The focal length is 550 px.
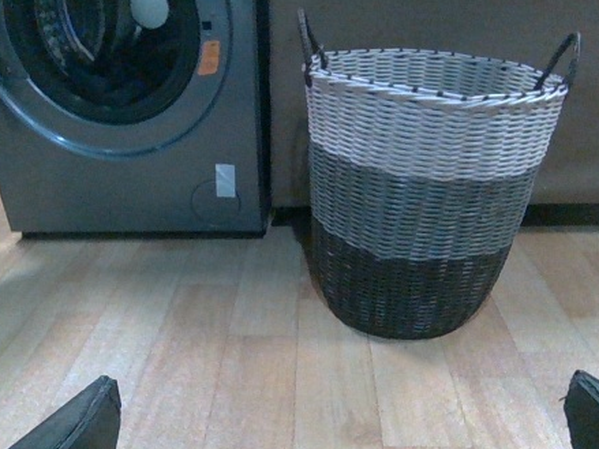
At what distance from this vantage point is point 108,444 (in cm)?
9.2

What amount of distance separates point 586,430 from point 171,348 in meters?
0.867

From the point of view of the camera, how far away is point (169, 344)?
910mm

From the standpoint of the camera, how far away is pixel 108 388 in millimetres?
96

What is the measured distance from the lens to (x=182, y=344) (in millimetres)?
910

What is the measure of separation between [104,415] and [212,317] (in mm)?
904

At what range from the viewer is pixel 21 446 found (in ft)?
0.253

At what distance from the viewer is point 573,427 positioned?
97 mm

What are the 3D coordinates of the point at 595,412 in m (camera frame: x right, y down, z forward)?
(0.050, 0.032, 0.090)

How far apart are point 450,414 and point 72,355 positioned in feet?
1.998

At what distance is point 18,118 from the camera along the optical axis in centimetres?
105.8

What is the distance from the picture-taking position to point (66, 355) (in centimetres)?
87.9

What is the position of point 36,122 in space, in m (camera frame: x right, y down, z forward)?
(-0.514, -0.199, 1.061)

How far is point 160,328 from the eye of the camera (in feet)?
3.108

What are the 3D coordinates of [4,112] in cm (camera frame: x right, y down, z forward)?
(-57.3, -21.7, 105.4)
